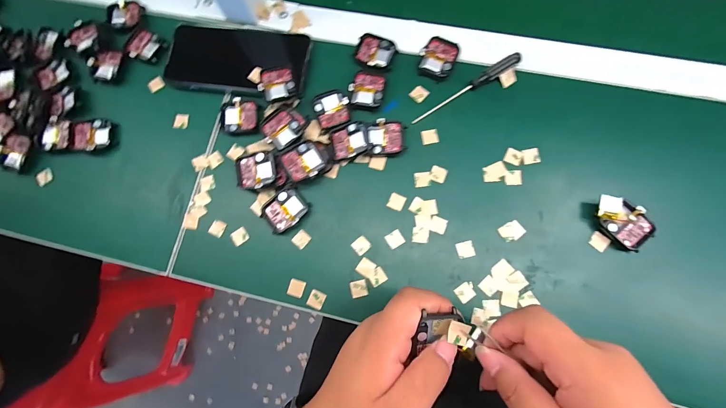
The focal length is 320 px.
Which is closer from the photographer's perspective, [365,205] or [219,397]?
[365,205]

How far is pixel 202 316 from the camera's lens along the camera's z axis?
1012 millimetres

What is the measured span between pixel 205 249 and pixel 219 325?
804mm

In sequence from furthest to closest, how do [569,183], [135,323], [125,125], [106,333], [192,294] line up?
[135,323] → [192,294] → [106,333] → [125,125] → [569,183]

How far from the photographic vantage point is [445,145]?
33.6cm

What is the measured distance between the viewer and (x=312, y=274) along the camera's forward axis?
323mm

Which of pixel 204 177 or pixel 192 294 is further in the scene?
pixel 192 294

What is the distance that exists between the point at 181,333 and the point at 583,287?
0.99 m

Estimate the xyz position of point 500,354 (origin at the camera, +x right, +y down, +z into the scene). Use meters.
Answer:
(0.091, 0.099, 0.209)

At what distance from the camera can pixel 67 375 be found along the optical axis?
24.65 inches

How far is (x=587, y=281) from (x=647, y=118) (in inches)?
7.55

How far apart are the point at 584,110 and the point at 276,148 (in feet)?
1.08

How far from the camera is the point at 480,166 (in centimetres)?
32.9

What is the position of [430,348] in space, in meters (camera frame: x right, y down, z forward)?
(0.045, 0.097, 0.214)

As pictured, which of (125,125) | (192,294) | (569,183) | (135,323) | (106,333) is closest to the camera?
(569,183)

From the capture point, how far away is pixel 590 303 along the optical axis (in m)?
0.30

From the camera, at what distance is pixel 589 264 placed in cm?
30.5

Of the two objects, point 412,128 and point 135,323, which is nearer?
point 412,128

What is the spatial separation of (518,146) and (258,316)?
36.96 inches

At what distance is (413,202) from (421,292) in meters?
0.12

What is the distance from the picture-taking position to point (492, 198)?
0.32 m

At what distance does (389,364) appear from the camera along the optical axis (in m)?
0.20

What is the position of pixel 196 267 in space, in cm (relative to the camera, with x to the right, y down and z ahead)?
(-17.6, 6.7, 33.4)
